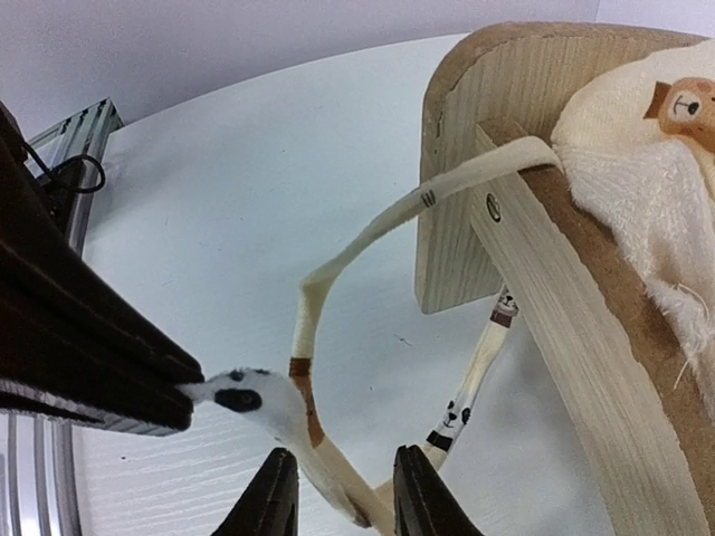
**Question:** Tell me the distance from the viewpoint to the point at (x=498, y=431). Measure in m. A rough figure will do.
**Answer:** About 0.17 m.

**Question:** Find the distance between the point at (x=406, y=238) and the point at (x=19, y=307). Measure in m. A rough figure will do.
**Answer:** About 0.22 m.

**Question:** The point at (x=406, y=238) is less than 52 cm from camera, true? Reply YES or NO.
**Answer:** YES.

